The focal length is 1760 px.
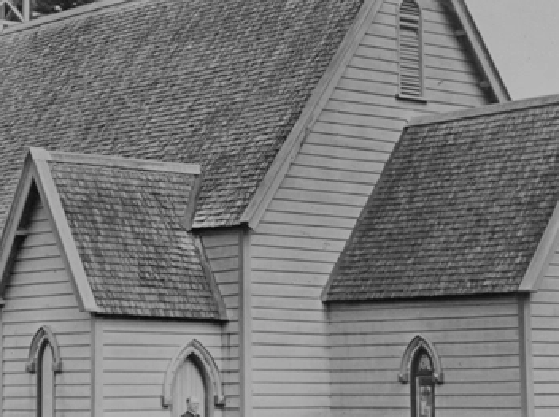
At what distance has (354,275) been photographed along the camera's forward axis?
77.2ft

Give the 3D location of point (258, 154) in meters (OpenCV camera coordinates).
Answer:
(-0.29, -0.73, 23.63)

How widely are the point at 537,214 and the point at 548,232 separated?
0.37 m

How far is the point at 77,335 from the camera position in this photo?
72.7ft

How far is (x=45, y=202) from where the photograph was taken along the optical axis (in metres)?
22.6

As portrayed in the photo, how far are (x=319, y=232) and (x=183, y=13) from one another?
13.9ft

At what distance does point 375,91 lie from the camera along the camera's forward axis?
24.2 meters

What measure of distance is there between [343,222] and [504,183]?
7.51 ft

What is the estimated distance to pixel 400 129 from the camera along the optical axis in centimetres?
2440

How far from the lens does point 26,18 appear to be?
28189 millimetres

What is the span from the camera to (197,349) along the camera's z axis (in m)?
22.8

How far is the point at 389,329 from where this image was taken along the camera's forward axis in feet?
75.7

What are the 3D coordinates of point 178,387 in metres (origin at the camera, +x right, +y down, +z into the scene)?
(-1.30, 2.32, 22.67)

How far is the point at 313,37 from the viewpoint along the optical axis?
79.5ft

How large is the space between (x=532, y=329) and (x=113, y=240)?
216 inches

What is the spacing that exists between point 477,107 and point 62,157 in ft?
18.9

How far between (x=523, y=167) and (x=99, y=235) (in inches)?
220

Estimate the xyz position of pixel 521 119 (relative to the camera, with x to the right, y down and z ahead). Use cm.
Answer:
(320, -118, 2337)
